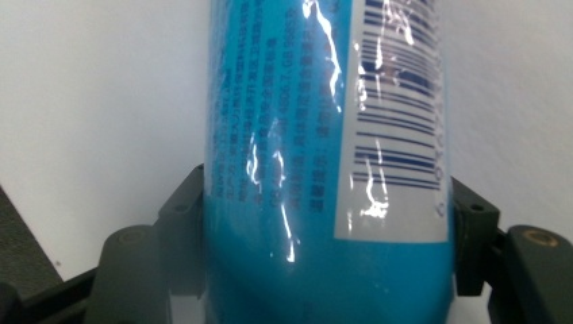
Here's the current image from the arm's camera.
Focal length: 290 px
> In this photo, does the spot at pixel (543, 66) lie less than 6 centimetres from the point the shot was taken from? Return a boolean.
False
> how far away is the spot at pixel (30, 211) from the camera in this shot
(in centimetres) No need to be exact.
11 centimetres, roughly.
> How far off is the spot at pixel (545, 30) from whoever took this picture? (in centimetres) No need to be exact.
The camera is 11 centimetres from the spot at pixel (545, 30).
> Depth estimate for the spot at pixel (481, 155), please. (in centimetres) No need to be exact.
Somewhere near 11 centimetres.
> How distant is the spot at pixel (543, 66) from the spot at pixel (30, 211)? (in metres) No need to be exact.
~0.21 metres
